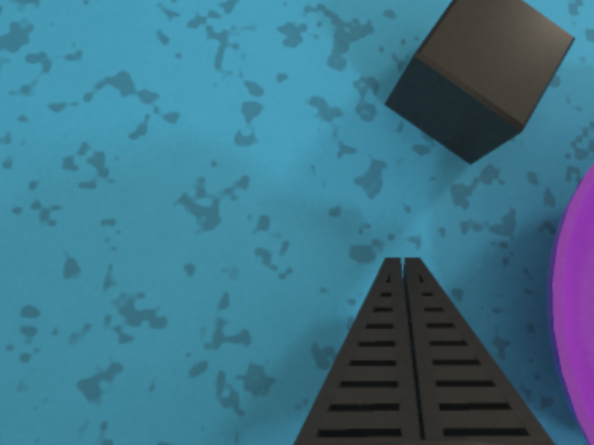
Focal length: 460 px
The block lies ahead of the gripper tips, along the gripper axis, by 1.2 inches.
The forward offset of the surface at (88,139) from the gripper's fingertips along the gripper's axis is 1.1 inches.
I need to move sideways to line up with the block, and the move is 0.8 inches right.
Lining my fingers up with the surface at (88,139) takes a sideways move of 3.7 inches left.
